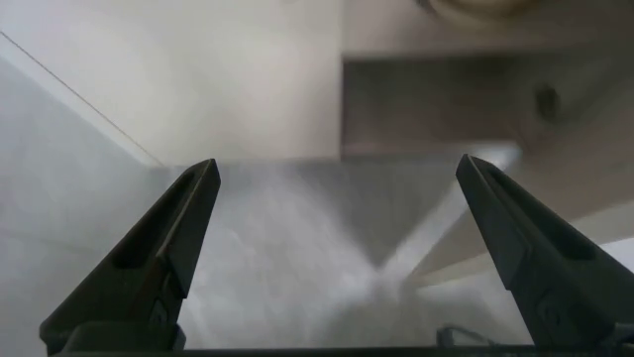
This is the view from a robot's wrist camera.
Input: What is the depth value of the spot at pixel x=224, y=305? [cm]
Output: 70.6
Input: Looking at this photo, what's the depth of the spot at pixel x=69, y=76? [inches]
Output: 17.9
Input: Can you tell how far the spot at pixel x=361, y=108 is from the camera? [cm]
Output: 70.8
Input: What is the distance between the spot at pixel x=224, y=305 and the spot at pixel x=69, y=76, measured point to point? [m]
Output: 0.510
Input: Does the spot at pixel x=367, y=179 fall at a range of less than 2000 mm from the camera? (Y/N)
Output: Y
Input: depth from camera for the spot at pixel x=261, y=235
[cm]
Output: 76.8
